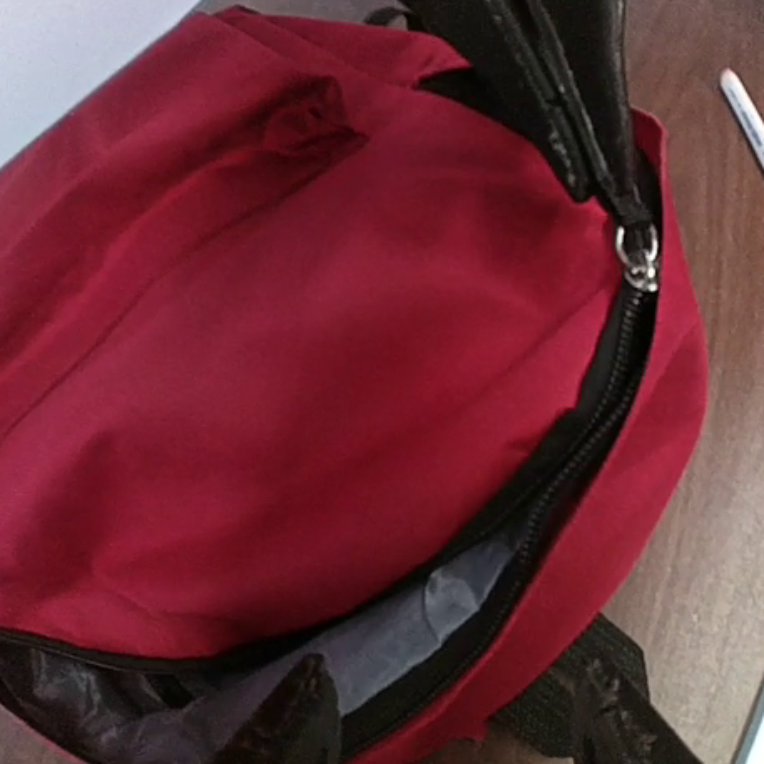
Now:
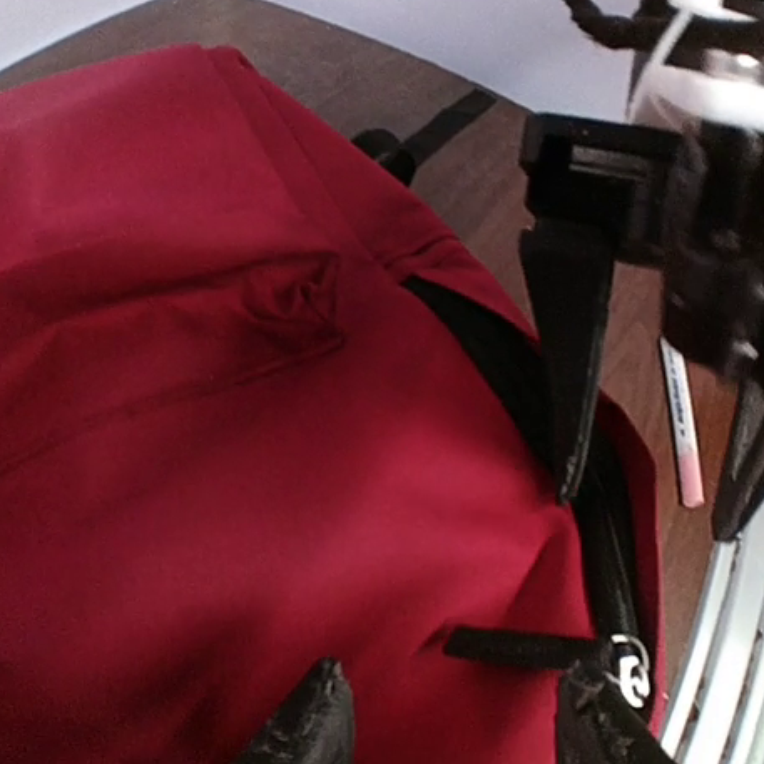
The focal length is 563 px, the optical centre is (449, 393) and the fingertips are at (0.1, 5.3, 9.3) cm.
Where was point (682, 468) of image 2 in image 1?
out of view
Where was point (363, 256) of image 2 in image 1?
[374, 83]
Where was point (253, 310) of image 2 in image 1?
[281, 146]
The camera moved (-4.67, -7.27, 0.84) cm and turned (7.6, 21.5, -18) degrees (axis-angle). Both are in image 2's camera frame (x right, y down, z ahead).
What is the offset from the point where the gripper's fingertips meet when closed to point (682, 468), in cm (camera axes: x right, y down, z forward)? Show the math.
Match in image 1: out of view, so can't triangulate
Depth by eye ≈ 30.5 cm
Right of the camera ≈ 13.5 cm
Down from the camera ≈ 4.4 cm
Offset = (right, down, depth) − fingertips = (13.5, 4.4, 30.5) − (0.1, 5.3, 9.3) = (13.4, -0.9, 21.2) cm
If I closed now, would that point be between the fingertips? no
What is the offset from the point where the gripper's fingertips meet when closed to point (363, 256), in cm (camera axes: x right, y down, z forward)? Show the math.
Match in image 1: (374, 83)
Lens distortion: too large to triangulate
Depth by eye ≈ 20.4 cm
Right of the camera ≈ -3.2 cm
Down from the camera ≈ -5.1 cm
Offset = (right, down, depth) − fingertips = (-3.2, -5.1, 20.4) − (0.1, 5.3, 9.3) = (-3.3, -10.4, 11.1) cm
If I closed now, would that point be between the fingertips? no
